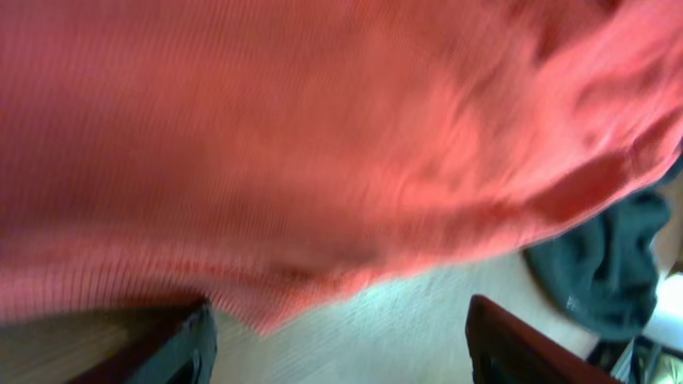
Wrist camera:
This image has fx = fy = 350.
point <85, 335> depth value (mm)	82
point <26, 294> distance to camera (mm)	72
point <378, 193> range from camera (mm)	104
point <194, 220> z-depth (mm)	83
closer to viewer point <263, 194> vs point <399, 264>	point <263, 194>
